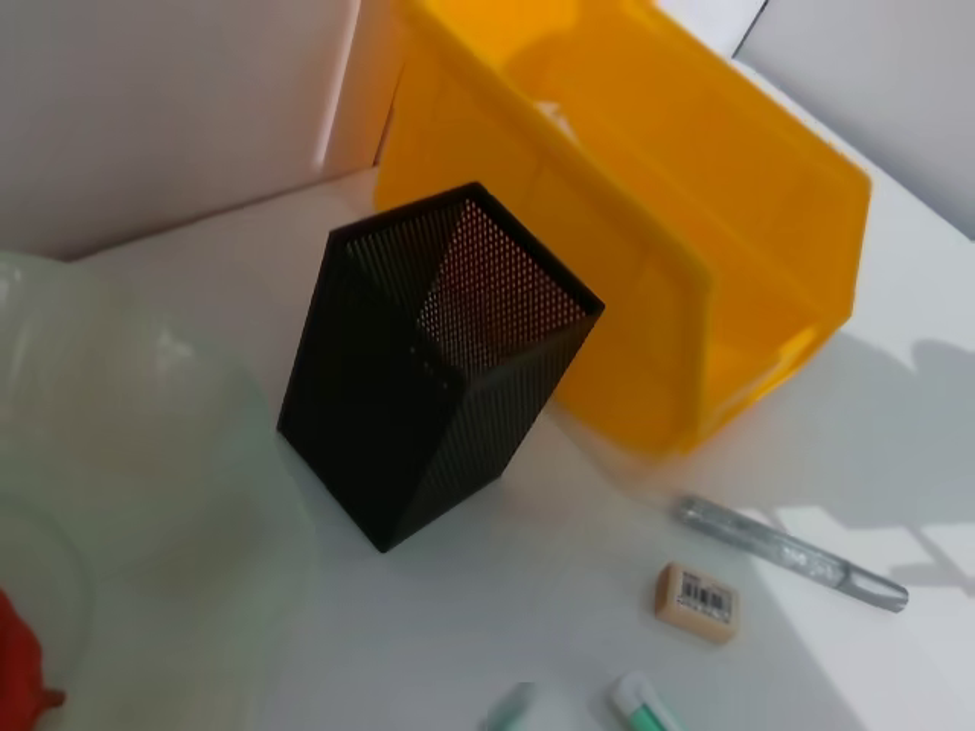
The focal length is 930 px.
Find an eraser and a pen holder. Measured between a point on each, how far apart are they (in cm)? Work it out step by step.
Eraser: pixel (700, 599), depth ≈ 38.5 cm
Pen holder: pixel (434, 358), depth ≈ 29.1 cm
Difference across the image ≈ 14.4 cm
Depth difference = 38.5 − 29.1 = 9.4 cm
Total distance = √(difference across the image² + depth difference²) = √(14.4² + 9.4²) = 17.2 cm
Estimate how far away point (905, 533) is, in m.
0.471
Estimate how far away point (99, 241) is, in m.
0.413
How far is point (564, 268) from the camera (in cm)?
33.5
